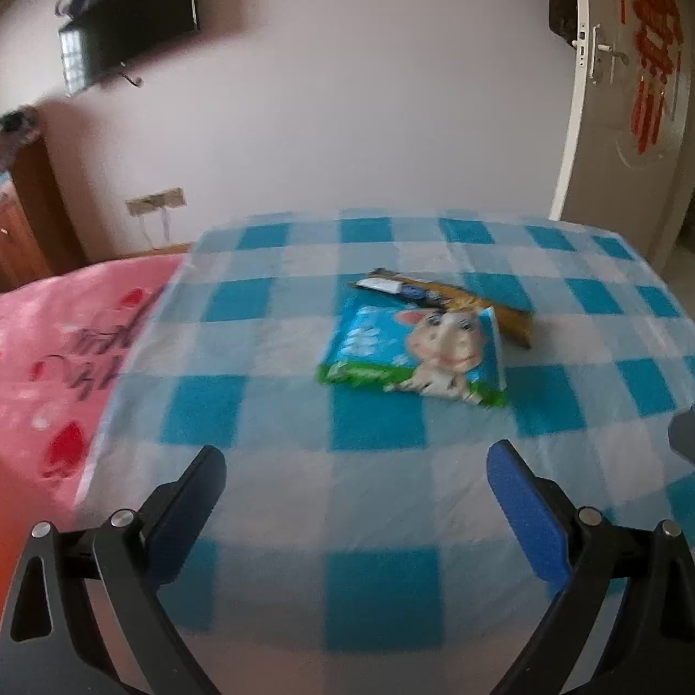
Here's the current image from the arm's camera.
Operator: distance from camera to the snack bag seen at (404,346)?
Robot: It's 0.199 meters away.
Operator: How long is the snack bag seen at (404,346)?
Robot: I'd guess 0.110 meters.
